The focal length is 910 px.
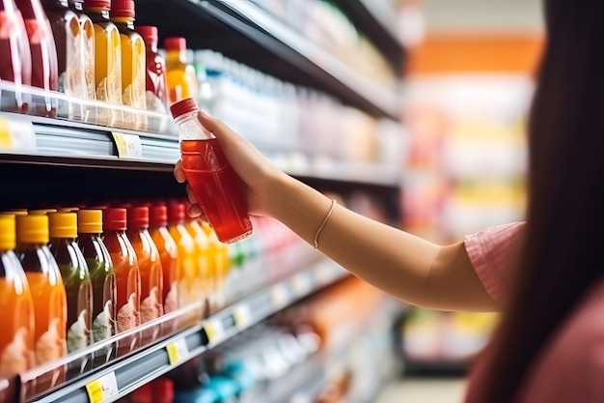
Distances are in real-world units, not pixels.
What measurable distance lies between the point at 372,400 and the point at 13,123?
4.19 metres

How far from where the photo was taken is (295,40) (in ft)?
9.68

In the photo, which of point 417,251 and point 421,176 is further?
point 421,176

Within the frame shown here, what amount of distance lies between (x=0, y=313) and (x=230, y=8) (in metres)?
1.08

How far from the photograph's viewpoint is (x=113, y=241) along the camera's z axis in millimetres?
1776

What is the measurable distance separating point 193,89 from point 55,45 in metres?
0.63

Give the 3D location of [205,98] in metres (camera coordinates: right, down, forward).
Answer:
(-0.24, -0.26, 2.33)

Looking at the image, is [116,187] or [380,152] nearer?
[116,187]

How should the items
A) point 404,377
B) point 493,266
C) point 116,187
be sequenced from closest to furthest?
point 493,266, point 116,187, point 404,377

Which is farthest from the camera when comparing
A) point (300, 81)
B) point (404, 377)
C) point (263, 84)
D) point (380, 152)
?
point (404, 377)

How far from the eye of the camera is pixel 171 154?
195 centimetres

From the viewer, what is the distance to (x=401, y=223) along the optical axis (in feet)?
20.4

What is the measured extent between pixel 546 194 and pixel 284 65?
8.18 feet

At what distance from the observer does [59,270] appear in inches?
60.5

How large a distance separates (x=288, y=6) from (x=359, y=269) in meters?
1.38

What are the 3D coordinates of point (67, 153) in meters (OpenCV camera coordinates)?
(-0.38, -0.08, 1.48)

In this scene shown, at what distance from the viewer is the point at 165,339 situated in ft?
6.49

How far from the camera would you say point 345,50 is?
4148 millimetres

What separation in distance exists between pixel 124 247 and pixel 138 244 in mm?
86

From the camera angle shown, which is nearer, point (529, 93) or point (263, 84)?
point (529, 93)

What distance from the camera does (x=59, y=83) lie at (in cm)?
155

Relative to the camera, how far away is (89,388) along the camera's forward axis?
156 cm

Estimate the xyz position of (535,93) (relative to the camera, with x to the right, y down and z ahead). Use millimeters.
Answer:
(266, -123, 1039)
